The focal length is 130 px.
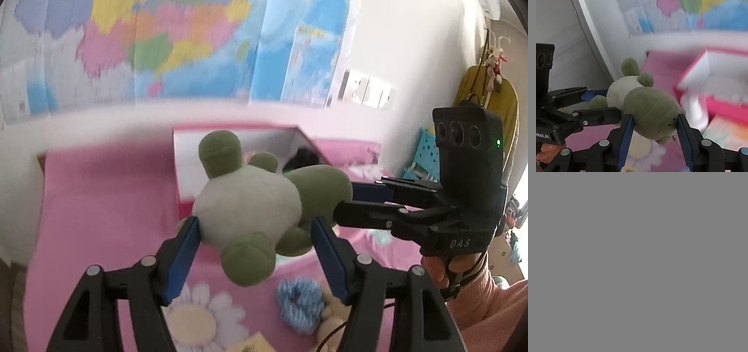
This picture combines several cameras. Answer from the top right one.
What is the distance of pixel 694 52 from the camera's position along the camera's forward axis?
46.6 cm

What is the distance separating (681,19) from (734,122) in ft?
1.248

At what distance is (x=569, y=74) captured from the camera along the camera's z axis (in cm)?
128.2

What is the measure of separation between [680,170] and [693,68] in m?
0.244

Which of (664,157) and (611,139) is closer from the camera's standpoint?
(611,139)

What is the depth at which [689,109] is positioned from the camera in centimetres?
21.2

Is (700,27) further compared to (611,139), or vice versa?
(700,27)

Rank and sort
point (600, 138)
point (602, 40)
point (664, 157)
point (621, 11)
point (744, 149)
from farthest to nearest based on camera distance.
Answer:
point (602, 40), point (621, 11), point (600, 138), point (664, 157), point (744, 149)

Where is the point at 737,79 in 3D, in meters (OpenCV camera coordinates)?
(0.277, -0.019, 0.323)

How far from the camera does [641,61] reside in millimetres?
865

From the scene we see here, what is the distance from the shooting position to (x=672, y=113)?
0.367 ft

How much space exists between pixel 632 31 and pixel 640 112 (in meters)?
0.715

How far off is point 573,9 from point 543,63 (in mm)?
1371

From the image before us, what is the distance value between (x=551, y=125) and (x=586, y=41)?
55.30 inches

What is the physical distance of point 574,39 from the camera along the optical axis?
1226 mm

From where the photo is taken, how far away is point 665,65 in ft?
1.882

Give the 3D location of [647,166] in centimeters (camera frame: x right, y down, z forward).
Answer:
(0.7, 17.1, 25.2)

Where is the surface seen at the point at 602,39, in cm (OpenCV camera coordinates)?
(-41.7, -47.4, 130.3)

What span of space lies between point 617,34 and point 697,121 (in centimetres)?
89.2

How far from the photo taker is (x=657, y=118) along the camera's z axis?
4.37 inches

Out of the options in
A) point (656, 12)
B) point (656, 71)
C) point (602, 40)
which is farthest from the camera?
point (602, 40)

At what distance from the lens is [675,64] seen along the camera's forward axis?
534mm
